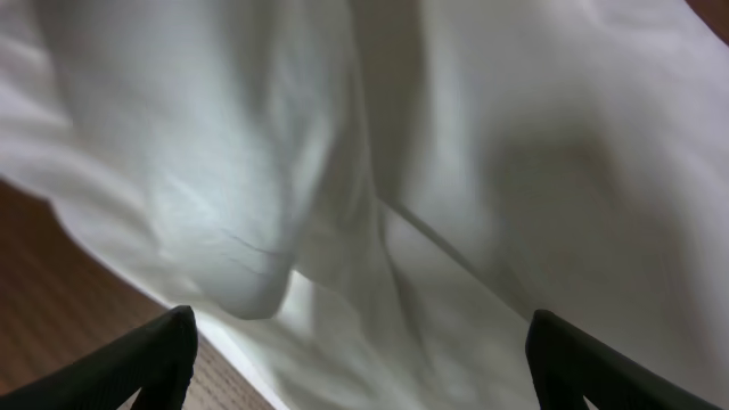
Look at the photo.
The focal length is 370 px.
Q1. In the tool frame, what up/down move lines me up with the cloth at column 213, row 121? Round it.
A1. up: 0.03 m

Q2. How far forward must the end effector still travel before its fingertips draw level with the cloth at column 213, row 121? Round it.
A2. 0.11 m

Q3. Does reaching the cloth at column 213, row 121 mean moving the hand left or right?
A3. left

